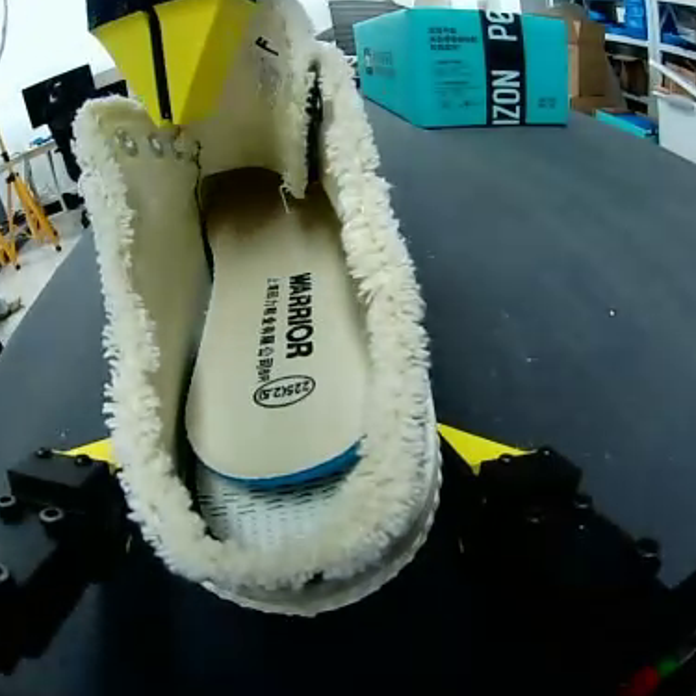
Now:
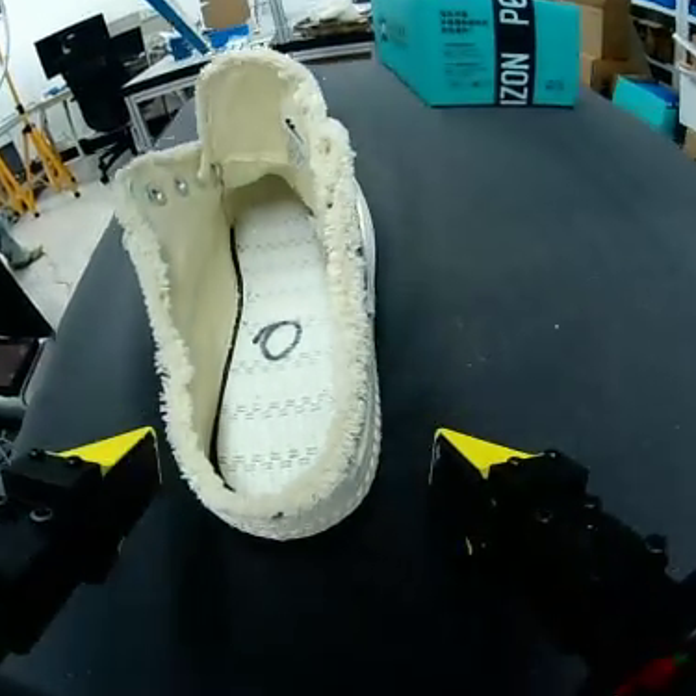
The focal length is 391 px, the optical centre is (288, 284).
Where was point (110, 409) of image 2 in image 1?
[52, 441]
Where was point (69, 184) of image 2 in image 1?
[51, 238]
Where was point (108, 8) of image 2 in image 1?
[95, 60]
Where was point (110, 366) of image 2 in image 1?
[57, 391]
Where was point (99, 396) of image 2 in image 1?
[40, 425]
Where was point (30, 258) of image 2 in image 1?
[9, 311]
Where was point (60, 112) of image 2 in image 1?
[44, 163]
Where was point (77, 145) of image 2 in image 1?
[60, 199]
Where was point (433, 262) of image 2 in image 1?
[449, 263]
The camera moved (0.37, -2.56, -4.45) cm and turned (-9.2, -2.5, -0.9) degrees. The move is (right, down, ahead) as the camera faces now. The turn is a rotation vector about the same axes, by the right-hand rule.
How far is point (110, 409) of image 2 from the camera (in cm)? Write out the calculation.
Same point in image 1: (52, 441)
Lens distortion: too large to triangulate
Depth ≈ 18.7 cm
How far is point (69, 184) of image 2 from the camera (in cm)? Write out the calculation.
Same point in image 1: (51, 238)
Lens distortion: too large to triangulate
Depth ≈ 275.9 cm
